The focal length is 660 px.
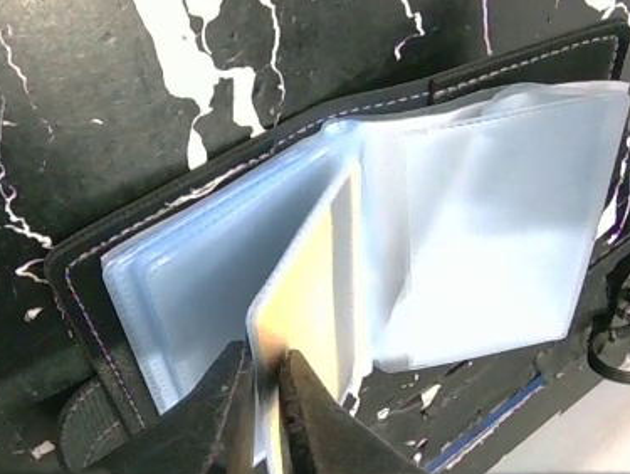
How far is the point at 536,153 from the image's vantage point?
167 millimetres

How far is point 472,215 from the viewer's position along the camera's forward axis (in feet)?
0.581

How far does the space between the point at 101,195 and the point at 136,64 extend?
28mm

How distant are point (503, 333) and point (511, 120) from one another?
0.077 metres

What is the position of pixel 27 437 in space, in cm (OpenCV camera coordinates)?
(-7.0, 4.9, 15.3)

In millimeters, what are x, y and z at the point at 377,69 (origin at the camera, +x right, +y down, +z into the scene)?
(15, -41, 167)

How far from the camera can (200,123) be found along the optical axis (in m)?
0.141

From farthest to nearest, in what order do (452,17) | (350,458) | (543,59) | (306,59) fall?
(543,59)
(452,17)
(306,59)
(350,458)

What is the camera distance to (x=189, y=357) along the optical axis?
15.6 centimetres

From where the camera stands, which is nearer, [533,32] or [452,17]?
[452,17]

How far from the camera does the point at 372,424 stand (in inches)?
10.39

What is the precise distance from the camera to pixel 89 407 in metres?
0.159

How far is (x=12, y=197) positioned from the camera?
0.122 metres

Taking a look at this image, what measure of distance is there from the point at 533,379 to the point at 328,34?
0.263 meters

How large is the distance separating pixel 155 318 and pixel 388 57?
85 millimetres

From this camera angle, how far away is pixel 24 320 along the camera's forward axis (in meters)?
0.137

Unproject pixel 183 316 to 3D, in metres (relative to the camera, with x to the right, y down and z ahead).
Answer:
(-0.030, 0.018, 0.147)

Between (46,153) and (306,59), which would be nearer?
(46,153)

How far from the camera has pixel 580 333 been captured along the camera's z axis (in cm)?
36.4

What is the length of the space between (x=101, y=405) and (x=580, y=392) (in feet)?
1.118

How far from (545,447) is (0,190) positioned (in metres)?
0.406

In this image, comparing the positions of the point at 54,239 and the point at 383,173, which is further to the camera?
the point at 383,173

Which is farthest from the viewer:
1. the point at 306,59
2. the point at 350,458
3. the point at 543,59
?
the point at 543,59
